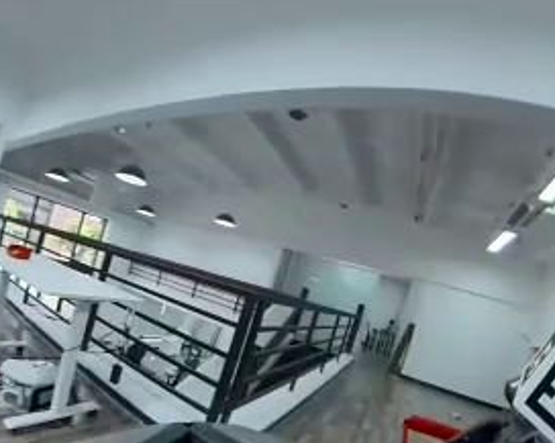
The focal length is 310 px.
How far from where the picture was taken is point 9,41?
317.6cm

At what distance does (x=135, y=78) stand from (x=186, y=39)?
1.837 ft

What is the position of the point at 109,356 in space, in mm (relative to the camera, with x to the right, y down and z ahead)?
(-1275, 1042, 1982)

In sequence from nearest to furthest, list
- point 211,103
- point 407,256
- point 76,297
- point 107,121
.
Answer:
point 76,297, point 211,103, point 107,121, point 407,256

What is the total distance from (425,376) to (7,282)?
6090 millimetres

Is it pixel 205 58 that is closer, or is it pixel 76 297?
pixel 76 297

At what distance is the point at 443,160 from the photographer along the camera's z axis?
4384 mm

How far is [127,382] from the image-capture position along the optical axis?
169.0cm

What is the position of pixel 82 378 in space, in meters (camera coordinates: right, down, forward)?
(-1.275, 1.053, 1.602)

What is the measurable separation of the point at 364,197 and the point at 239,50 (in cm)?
468.8

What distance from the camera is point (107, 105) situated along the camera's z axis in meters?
2.503

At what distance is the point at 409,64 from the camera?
156.5 cm

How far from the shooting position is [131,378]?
1777 millimetres

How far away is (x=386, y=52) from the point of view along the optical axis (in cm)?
163.3

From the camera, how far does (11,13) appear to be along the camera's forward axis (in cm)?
270.5

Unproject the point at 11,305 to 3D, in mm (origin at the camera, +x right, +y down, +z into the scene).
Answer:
(-2737, 801, 2328)

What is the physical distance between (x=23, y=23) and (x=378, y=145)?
17.239ft

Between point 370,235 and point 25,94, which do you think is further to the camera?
point 370,235

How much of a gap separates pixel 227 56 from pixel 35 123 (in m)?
2.970

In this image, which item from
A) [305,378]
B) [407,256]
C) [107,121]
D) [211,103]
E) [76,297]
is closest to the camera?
[76,297]

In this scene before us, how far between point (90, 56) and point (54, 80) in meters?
0.866

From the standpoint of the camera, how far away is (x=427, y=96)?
60.76 inches
